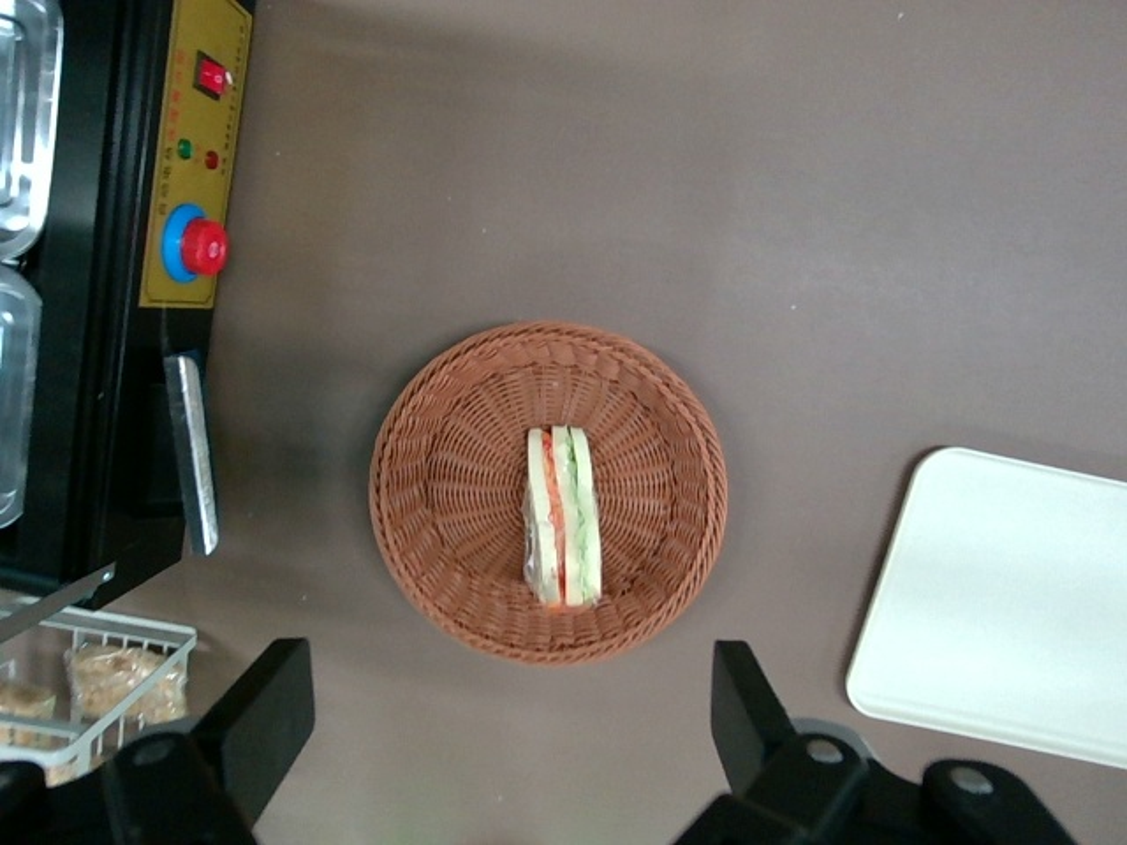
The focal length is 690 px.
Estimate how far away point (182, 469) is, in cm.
50.2
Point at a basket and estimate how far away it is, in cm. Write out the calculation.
Location: (432, 530)
Opposite edges: (368, 493), (726, 493)
Span in pixels = 726 - 368 = 358 px
True span ≈ 29.2 cm
Distance from the camera = focal length · true span / span in pixels = 690 · 29.2 / 358 = 56.3 cm
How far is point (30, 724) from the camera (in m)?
0.538
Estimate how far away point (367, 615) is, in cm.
64.6
